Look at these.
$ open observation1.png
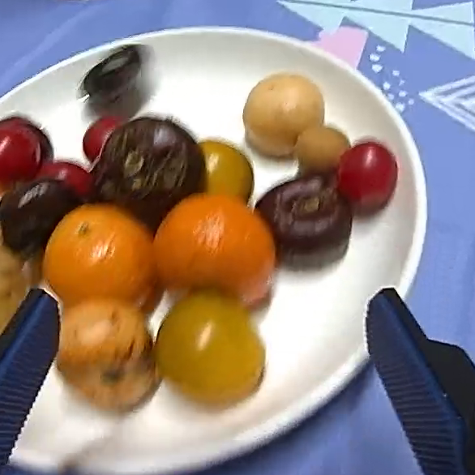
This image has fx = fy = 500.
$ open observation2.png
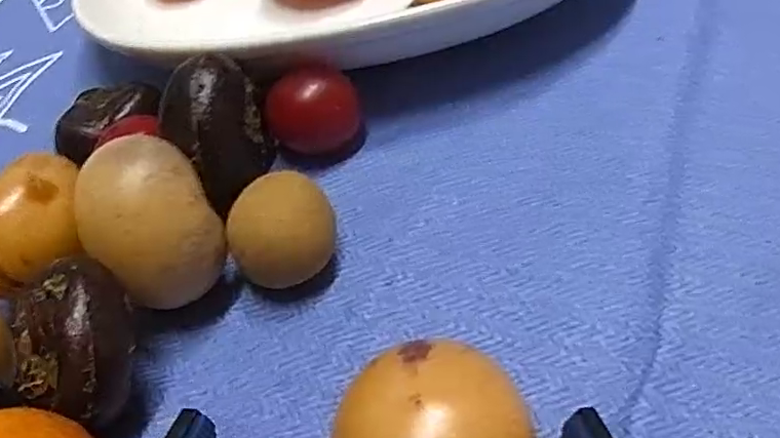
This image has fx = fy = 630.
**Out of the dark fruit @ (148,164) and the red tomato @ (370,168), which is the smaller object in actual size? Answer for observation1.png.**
red tomato

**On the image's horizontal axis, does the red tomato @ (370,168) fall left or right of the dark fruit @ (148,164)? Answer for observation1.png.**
right

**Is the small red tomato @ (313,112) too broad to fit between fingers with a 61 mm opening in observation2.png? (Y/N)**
N

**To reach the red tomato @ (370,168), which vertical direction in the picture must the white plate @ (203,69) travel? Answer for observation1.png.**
down

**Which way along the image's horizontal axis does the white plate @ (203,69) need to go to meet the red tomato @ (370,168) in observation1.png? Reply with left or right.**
right

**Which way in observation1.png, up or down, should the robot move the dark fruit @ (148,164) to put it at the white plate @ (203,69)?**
up

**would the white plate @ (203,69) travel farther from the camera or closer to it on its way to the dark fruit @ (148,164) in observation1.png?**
closer

